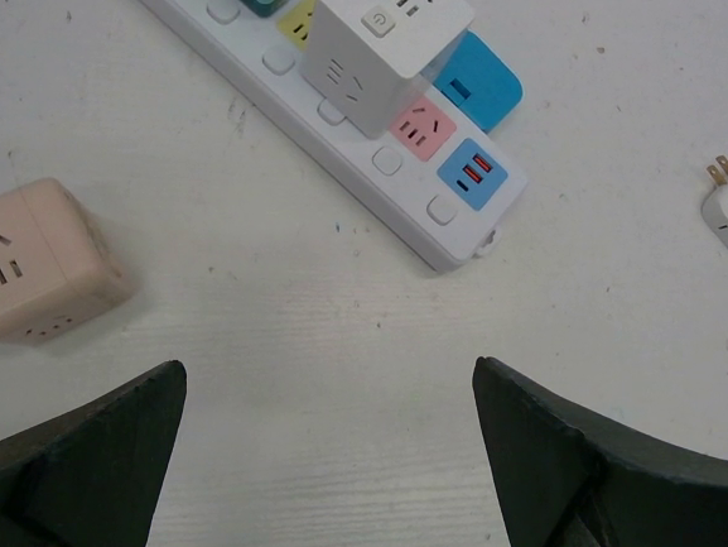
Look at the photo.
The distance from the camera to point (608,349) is 32.4 cm.
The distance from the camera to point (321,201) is 29.8 cm.
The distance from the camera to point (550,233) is 33.0 cm.
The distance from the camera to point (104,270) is 21.5 cm.
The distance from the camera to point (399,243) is 30.4 cm.
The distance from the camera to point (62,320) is 22.9 cm.
